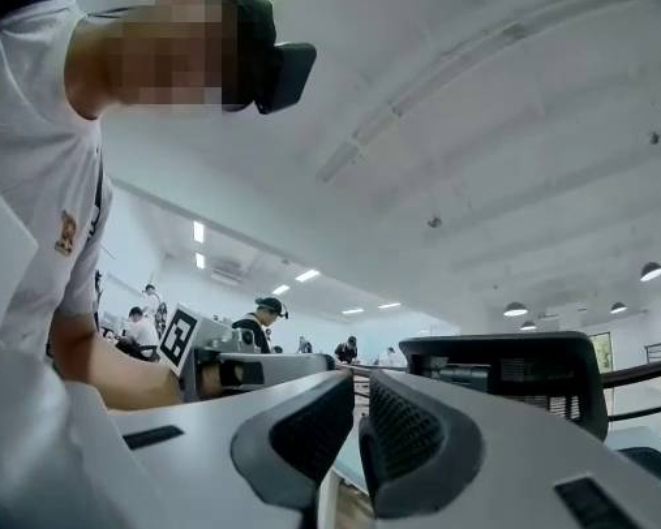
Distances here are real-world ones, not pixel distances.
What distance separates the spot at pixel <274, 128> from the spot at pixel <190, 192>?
1.38 meters

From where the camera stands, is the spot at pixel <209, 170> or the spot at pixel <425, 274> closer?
the spot at pixel <209, 170>

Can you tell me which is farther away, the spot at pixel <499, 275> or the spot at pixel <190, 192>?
the spot at pixel <499, 275>

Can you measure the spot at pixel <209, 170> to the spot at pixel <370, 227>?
2.75 meters

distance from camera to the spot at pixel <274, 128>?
2.43 meters

